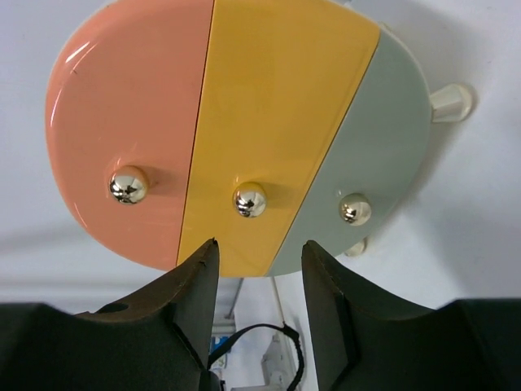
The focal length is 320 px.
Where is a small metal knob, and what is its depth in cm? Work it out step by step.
Pixel: (250, 199)
Edges: (249, 182), (249, 217)
Size in the image = 217 - 182 = 35 px
Physical size: about 2.1 cm
Depth = focal length * physical size / size in the image = 320 * 2.1 / 35 = 19.2 cm
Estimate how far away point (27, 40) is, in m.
0.426
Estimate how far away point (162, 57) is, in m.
0.147
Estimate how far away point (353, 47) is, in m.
0.154
